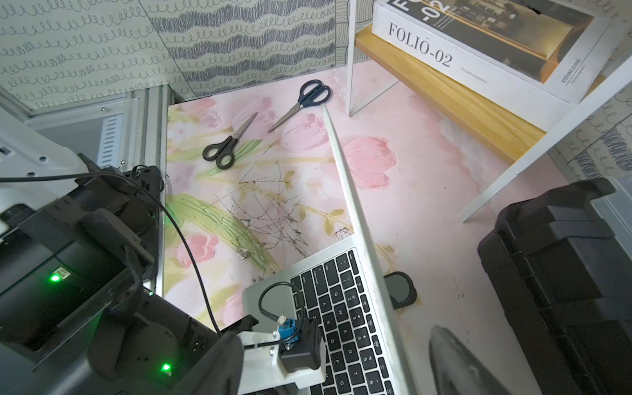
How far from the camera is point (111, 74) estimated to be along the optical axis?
57.1 cm

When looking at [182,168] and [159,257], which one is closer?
[159,257]

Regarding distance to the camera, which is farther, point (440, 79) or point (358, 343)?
point (440, 79)

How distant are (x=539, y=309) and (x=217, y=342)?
0.337 meters

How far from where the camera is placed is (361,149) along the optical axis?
50.0 centimetres

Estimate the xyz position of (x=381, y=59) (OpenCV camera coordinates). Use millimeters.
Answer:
(94, -184, 368)

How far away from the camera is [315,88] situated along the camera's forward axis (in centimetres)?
56.2

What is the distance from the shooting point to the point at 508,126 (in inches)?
11.81

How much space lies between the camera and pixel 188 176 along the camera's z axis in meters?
0.508

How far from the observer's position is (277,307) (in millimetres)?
349

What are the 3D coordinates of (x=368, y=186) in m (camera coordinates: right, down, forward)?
(0.097, -0.019, 0.466)

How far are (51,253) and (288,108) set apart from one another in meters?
0.448

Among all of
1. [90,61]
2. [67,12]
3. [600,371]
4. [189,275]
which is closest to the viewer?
[600,371]

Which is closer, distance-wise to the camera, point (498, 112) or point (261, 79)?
point (498, 112)

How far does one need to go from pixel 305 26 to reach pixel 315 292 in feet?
1.683

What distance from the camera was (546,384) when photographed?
0.303m

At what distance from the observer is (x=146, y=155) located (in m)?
0.531

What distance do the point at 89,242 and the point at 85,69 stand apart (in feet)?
1.773

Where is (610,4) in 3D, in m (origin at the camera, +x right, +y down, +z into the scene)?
(0.432, -0.263, 0.352)

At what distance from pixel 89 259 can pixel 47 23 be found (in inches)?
20.60

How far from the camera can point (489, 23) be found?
323 mm

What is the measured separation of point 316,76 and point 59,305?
0.544 metres

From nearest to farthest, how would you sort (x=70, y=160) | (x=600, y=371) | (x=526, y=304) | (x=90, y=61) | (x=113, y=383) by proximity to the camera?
1. (x=113, y=383)
2. (x=600, y=371)
3. (x=526, y=304)
4. (x=70, y=160)
5. (x=90, y=61)
